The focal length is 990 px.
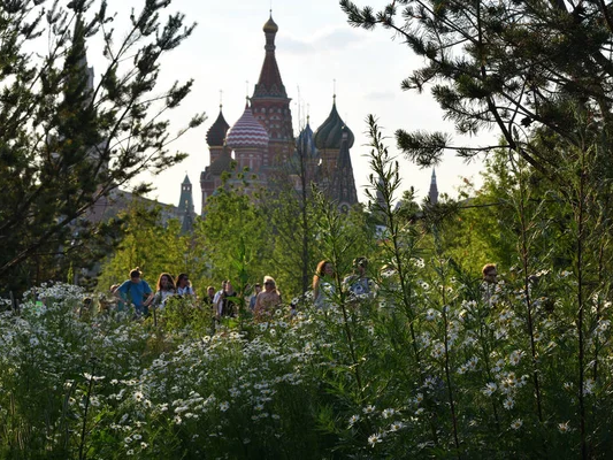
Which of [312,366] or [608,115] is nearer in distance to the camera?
[312,366]

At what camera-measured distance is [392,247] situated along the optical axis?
16.8ft

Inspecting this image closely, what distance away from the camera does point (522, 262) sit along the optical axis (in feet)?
16.1

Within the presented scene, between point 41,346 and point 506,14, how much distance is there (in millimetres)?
4720

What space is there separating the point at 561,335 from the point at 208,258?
30.5 meters

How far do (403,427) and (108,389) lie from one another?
3718mm

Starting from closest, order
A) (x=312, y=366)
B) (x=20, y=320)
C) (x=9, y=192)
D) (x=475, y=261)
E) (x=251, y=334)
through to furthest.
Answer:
(x=312, y=366) < (x=20, y=320) < (x=251, y=334) < (x=9, y=192) < (x=475, y=261)

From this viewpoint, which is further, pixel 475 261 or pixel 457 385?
pixel 475 261

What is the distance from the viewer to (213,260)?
34.6 metres

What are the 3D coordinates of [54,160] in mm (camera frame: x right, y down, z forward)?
(-3811, -1053, 15077)

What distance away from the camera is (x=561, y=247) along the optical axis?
505cm

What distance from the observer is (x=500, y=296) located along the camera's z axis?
567 cm

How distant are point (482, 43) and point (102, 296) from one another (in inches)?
225

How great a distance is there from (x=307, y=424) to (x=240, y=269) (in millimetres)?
4494

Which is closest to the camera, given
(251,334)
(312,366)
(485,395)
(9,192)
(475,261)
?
(485,395)

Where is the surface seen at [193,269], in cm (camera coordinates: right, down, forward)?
(-417, 147, 3679)

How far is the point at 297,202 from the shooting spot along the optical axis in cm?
3099

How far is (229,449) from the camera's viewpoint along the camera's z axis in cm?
633

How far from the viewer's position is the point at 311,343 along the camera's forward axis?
276 inches

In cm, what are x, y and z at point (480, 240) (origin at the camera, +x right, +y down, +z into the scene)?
(445, 28, 2543)

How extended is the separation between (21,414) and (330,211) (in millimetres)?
2648

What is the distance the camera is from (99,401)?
20.0 feet

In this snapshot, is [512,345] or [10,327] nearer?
[512,345]
